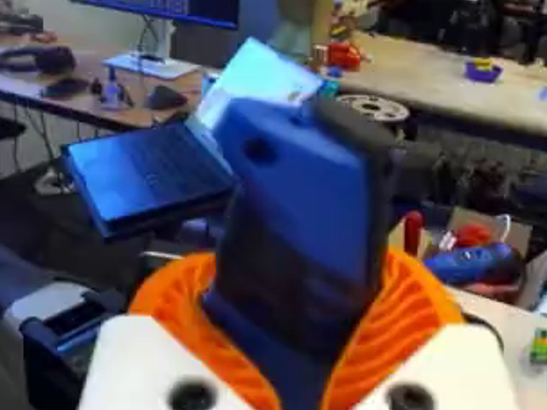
1. Which one is farther, camera-wise: pixel (261, 18) or pixel (18, 33)?
Pixel (261, 18).
2. Depth estimate for pixel (153, 15), please. (in m)
Roughly 1.90 m.
3. Depth ordering question: pixel (454, 89) in front of pixel (537, 333) relative to the camera? Write 1 for yes and 0 for no.
0
4. Please tell me the depth of pixel (11, 22) as seen from the camera. (in m)
Roughly 2.19 m.
5. What's the as-the-crow-flies distance from pixel (537, 333) to pixel (11, 22) in m?
Roughly 1.99 m.
6. Guess how far pixel (513, 322) is from the lens. (in m)
Roughly 0.81 m.
